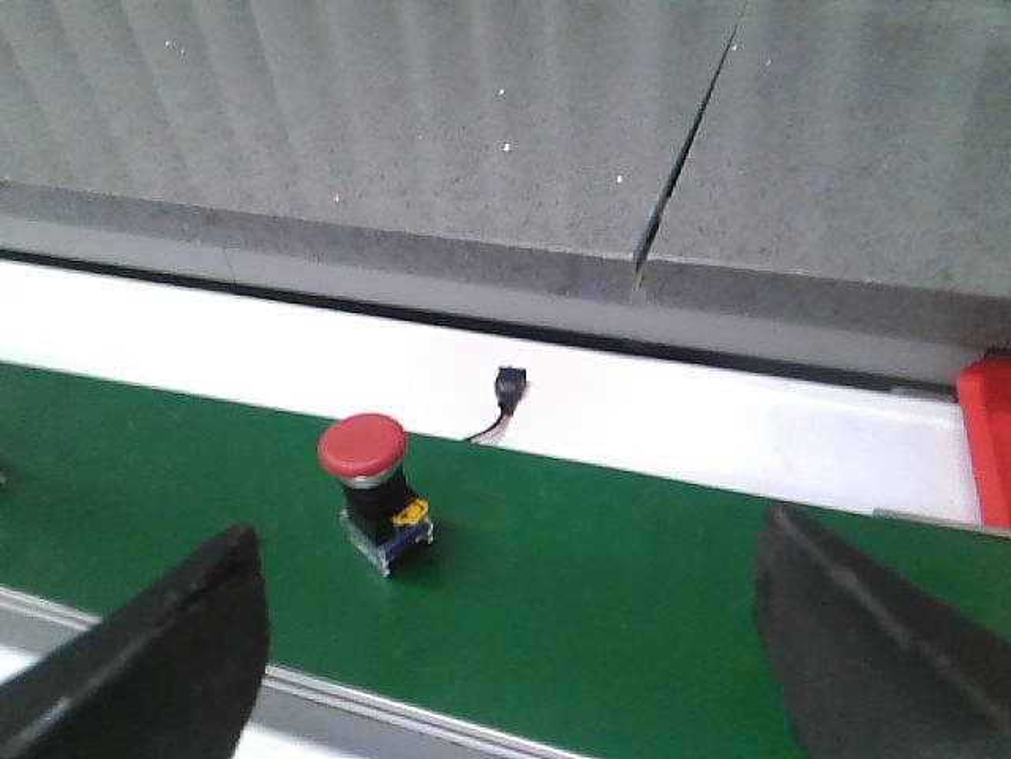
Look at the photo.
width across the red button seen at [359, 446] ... 36 mm
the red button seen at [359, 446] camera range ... 320 mm
